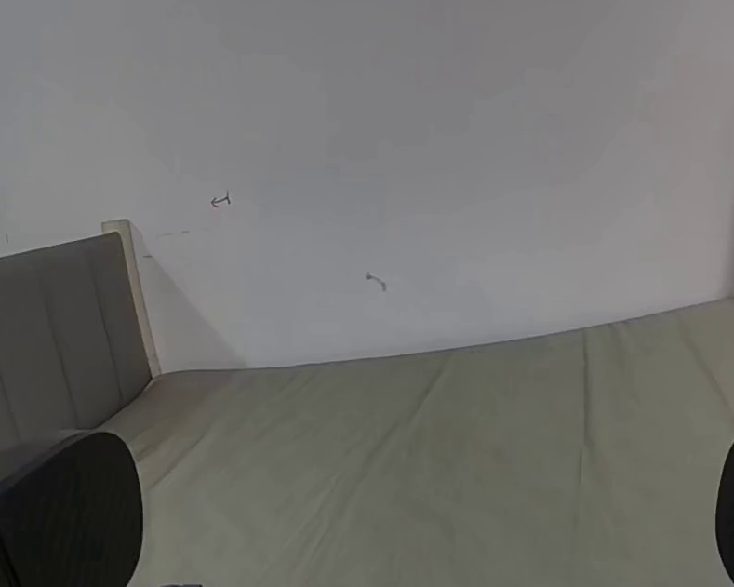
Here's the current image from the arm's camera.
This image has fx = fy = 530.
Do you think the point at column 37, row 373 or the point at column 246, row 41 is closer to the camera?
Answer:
In the depth comparison of the point at column 37, row 373 and the point at column 246, row 41, the closer one is the point at column 37, row 373.
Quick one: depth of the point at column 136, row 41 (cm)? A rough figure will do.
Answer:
From where the picture was taken, the point at column 136, row 41 is about 113 cm away.
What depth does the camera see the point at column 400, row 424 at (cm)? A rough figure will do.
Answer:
Relative to the camera, the point at column 400, row 424 sits at a depth of 85 cm.
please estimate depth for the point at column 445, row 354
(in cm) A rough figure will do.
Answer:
The point at column 445, row 354 lies at roughly 113 cm from the camera.
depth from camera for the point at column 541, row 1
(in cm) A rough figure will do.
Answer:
Along the camera's viewing axis, the point at column 541, row 1 is 97 cm out.
